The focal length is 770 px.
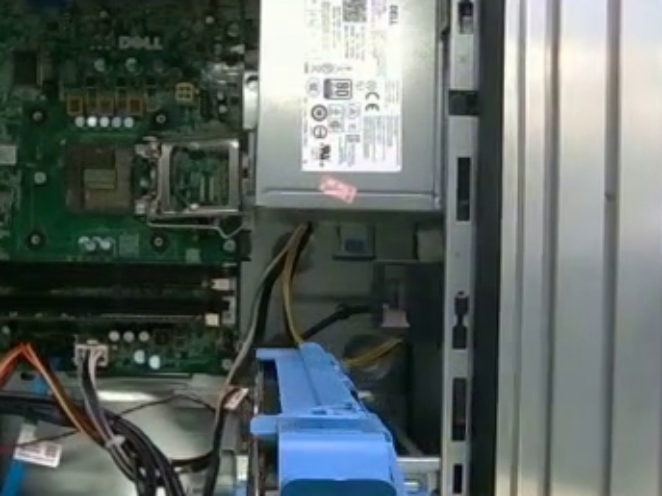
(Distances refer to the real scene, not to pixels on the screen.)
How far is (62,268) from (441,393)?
9.67 inches

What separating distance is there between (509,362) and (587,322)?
0.058 metres

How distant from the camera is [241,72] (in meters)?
0.464

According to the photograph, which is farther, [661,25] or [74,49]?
[661,25]

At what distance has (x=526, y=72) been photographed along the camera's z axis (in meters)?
0.504

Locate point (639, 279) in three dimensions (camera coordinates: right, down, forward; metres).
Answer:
(0.199, 0.021, 0.510)

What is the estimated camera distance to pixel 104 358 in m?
0.435

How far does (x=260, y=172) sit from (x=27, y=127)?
0.203 metres

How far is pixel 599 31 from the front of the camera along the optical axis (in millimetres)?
510

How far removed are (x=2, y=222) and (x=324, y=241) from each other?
7.75 inches

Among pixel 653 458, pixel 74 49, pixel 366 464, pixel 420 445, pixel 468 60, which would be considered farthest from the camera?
pixel 653 458

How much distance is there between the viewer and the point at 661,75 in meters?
0.513

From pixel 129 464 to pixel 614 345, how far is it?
1.032ft

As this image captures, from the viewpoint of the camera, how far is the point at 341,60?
1.080 ft

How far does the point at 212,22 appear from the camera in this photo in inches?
18.20

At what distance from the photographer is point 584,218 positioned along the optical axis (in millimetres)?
507

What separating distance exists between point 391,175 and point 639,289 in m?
0.257

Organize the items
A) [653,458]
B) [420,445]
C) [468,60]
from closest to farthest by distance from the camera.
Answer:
[468,60] → [420,445] → [653,458]

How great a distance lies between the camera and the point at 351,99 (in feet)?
1.080

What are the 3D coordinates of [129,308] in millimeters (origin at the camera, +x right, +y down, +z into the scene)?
(-120, 36, 447)

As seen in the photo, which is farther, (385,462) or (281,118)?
(281,118)

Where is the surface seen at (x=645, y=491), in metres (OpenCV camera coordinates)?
(0.204, 0.159, 0.510)

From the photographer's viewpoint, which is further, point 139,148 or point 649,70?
point 649,70
